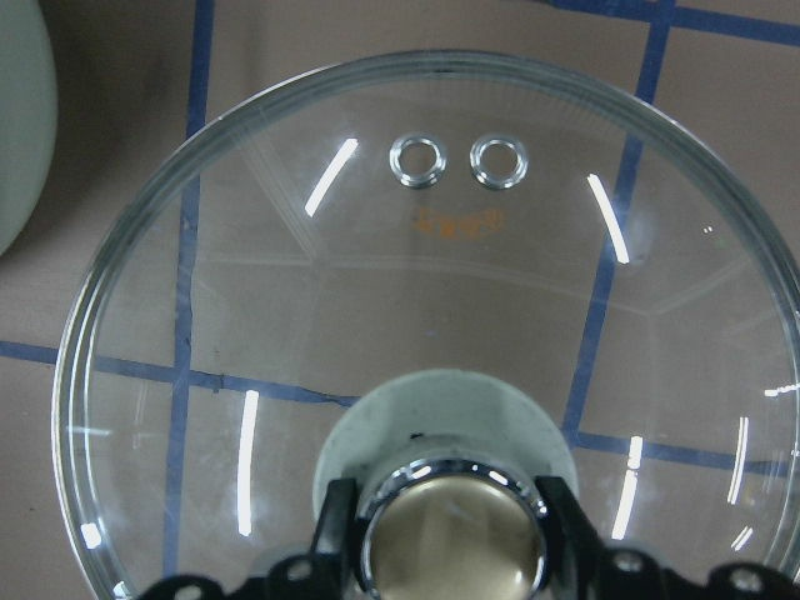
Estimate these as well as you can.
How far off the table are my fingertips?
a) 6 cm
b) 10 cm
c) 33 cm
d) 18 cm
d
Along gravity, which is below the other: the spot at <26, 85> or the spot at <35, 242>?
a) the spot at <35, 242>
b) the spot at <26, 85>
a
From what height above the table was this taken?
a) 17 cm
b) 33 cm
b
